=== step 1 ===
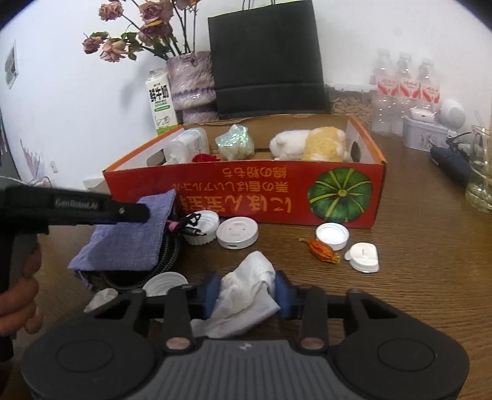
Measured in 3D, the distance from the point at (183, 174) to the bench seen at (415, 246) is 24.1 centimeters.
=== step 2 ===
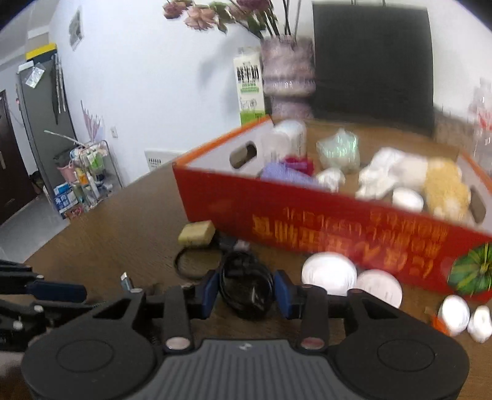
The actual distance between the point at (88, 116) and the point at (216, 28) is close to 154.6 centimeters.
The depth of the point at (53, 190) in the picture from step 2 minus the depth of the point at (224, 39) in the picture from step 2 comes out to 127.0 centimeters.
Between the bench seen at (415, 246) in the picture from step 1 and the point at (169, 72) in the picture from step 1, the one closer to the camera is the bench seen at (415, 246) in the picture from step 1.
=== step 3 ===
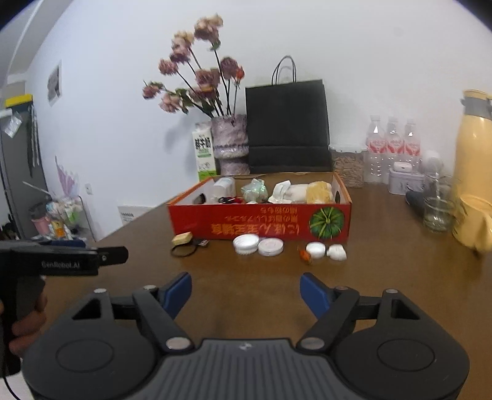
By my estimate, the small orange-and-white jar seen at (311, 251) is 33.5 centimeters from the camera.
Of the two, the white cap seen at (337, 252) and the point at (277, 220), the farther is the point at (277, 220).
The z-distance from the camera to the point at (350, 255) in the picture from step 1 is 17.3 centimeters.
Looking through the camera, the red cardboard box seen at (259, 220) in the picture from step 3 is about 38.1 centimeters away.
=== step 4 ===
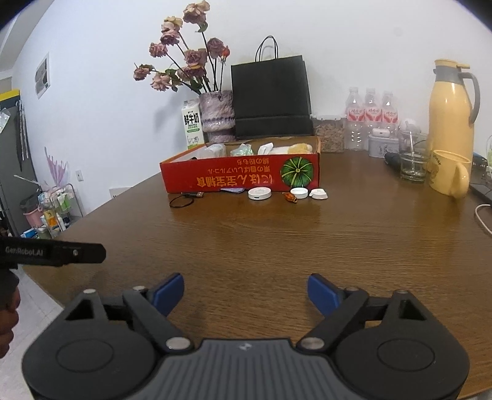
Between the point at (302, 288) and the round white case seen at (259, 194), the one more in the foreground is the point at (302, 288).
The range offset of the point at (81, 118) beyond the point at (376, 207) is 79.8 centimeters.
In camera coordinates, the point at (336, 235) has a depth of 27.2 centimeters.
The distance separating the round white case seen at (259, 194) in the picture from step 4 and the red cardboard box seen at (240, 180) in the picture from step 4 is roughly 5.7 centimeters.
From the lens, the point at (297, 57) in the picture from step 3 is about 60.9 centimeters away.
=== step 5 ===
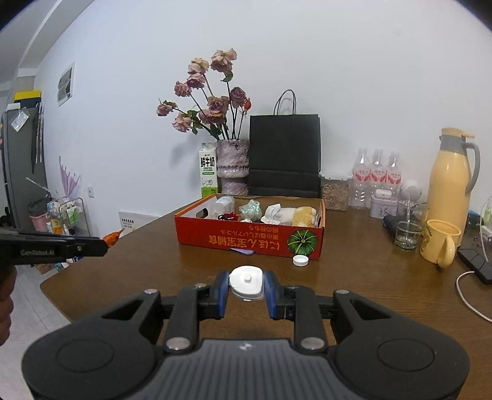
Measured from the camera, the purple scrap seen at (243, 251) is 47.9 centimeters away.
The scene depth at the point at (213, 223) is 48.2 centimeters.
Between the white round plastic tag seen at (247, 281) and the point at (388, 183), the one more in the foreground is the white round plastic tag seen at (247, 281).
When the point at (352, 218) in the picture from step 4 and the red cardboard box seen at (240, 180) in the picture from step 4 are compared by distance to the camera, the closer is the point at (352, 218) in the picture from step 4.
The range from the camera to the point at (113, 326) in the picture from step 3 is 5.7 centimeters.
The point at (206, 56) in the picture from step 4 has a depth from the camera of 59.2 centimeters.
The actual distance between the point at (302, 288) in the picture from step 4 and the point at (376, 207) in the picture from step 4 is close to 21.0 centimeters.
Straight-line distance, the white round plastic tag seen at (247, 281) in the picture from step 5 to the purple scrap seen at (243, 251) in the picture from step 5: 34.8 centimeters.
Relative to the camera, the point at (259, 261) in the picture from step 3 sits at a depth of 34.6 centimeters.
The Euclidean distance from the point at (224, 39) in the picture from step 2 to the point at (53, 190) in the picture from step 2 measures 240.8 centimeters.
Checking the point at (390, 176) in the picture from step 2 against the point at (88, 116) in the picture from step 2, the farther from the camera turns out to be the point at (88, 116) in the picture from step 2.
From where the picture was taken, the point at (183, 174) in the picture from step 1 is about 22.4 centimeters away.
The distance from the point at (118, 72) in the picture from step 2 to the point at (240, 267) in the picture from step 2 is 136.0 centimeters.
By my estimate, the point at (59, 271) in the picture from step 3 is 14.7 centimeters from the camera.
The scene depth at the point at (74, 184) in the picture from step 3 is 151.3 centimeters.
